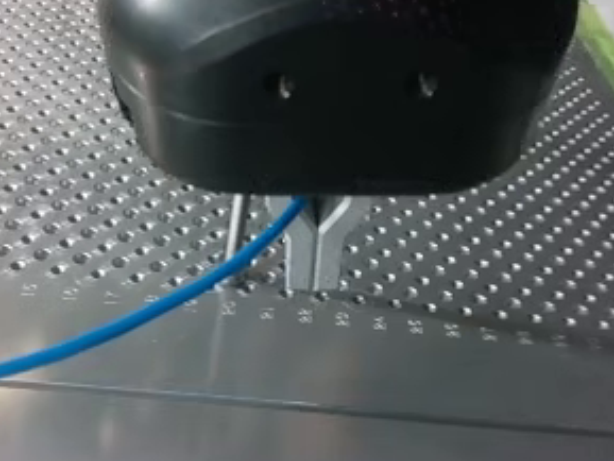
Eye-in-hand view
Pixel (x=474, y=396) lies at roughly 31.9 centimeters from the camera.
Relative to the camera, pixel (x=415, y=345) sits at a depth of 33.5 centimeters.
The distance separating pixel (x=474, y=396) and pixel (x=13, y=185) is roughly 27.7 centimeters.
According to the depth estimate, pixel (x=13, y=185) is 36.7 centimeters from the camera.
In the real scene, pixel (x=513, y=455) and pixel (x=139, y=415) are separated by 16.9 centimeters, point to point.
